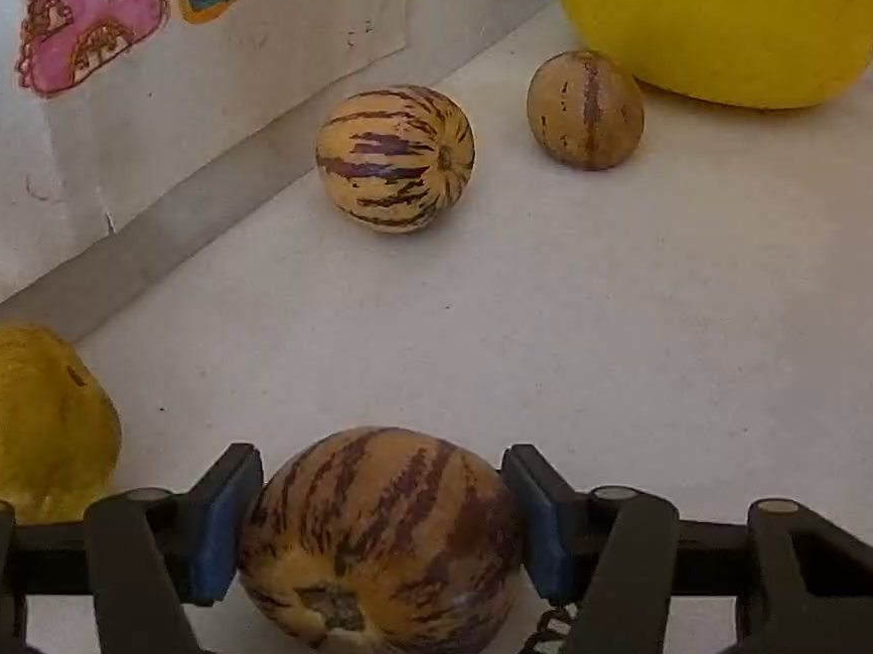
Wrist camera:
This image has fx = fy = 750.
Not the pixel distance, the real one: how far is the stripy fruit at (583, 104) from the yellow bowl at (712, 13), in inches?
Roughly 3 in.
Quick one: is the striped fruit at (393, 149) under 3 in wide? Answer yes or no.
Yes.
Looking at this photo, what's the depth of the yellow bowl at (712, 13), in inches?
Roughly 11 in.
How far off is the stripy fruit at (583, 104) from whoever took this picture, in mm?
Roughly 270 mm.
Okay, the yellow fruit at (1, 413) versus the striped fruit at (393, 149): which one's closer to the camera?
The yellow fruit.
